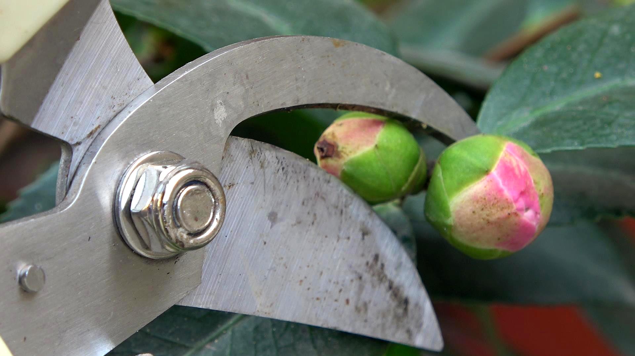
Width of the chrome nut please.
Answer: 1.6 cm
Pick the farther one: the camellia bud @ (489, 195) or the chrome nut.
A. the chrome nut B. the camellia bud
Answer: B. the camellia bud
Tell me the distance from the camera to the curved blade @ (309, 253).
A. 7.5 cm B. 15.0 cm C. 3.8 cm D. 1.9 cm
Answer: B. 15.0 cm
